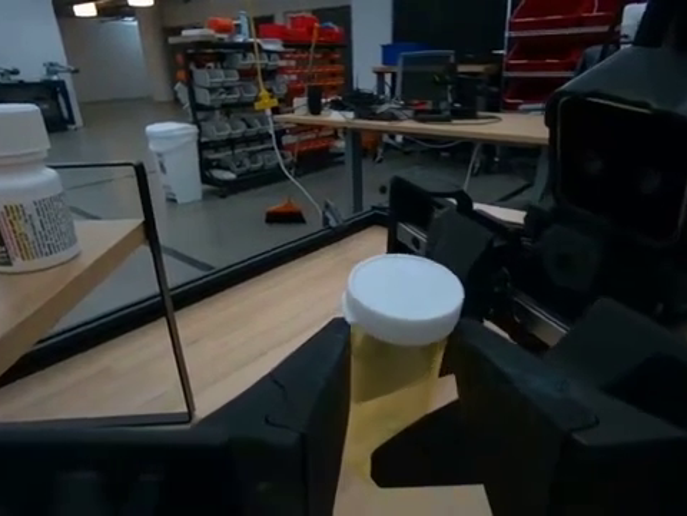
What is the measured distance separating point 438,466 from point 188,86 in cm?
401.0

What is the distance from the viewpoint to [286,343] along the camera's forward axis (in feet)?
1.356

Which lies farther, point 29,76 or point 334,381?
point 29,76

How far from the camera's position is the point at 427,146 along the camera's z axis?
417.1cm

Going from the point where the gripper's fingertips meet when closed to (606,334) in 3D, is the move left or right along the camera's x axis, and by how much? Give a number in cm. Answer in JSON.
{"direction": "right", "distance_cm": 5.4}

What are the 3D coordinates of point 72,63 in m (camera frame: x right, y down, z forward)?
(-2.724, -1.951, 4.763)

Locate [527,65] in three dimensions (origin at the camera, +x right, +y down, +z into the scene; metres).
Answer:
(1.456, -1.522, 3.589)

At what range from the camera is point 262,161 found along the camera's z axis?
400.3cm

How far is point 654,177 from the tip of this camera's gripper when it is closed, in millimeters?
87

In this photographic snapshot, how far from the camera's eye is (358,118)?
239.6 cm

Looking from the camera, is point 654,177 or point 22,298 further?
point 22,298

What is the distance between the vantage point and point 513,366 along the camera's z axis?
0.255 ft

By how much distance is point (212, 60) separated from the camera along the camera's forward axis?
3669 millimetres

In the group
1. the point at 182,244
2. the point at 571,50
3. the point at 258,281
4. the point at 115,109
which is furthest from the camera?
the point at 115,109

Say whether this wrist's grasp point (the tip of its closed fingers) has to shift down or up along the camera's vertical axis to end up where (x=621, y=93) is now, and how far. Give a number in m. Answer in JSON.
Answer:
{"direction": "up", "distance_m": 0.066}

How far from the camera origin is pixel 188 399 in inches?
13.01

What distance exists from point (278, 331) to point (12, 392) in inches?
8.27

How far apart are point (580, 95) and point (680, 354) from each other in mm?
76

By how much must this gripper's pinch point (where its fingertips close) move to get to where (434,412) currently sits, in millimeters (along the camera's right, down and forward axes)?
(8, 19, 6)

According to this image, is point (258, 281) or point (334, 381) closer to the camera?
point (334, 381)

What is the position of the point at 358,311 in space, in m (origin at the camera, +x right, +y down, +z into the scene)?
(0.003, 0.011, 0.097)

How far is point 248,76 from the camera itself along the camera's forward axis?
12.485 ft

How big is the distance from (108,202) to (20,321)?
3.842m

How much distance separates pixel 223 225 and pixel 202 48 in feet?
4.875

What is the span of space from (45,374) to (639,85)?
1.444 feet

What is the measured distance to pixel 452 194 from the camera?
19.1 cm

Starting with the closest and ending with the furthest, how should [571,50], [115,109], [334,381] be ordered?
[334,381], [571,50], [115,109]
